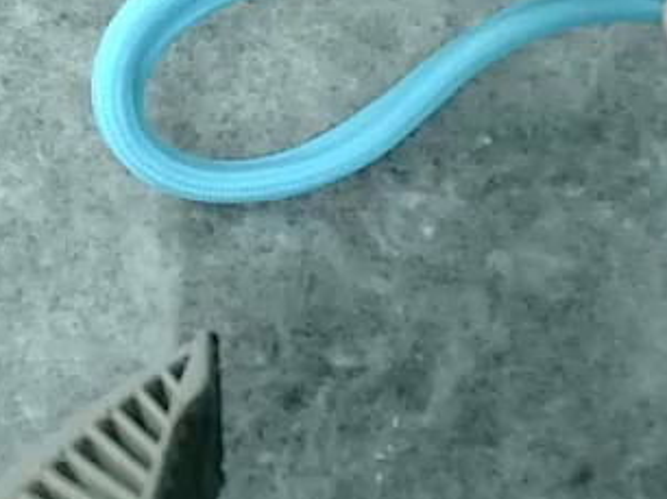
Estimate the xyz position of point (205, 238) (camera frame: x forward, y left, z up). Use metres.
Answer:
(0.137, 0.018, 0.002)

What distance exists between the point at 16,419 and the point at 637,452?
8.4 centimetres

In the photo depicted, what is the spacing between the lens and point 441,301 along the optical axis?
0.137 metres

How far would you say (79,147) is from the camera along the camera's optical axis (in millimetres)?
139

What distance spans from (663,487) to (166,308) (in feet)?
0.235

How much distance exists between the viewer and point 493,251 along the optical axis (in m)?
0.138

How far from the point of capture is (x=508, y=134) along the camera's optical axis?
0.140 m

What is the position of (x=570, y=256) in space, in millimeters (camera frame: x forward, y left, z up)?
(139, -33, -1)

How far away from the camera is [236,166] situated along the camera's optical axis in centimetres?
13.4

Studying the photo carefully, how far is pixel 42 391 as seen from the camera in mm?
135

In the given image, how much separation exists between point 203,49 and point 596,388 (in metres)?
0.073

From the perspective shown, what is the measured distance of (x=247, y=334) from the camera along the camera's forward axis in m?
0.136

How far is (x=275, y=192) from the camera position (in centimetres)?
13.4

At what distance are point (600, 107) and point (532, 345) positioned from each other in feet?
0.116

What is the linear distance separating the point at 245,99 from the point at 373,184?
22 millimetres

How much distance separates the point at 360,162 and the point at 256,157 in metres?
0.015

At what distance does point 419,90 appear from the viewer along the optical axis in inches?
5.29

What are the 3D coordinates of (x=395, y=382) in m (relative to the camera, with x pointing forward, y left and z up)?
(0.136, -0.009, -0.018)
